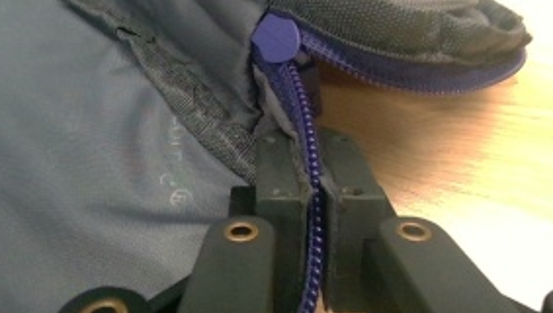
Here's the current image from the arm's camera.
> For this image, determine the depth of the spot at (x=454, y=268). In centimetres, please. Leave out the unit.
6.3
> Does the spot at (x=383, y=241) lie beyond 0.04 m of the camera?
Yes.
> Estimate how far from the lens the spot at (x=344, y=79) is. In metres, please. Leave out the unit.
0.158
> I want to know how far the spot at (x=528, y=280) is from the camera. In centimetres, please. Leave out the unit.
12.0
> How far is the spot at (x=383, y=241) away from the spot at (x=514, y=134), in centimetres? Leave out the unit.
9.6
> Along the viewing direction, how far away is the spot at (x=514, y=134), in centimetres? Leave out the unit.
14.1
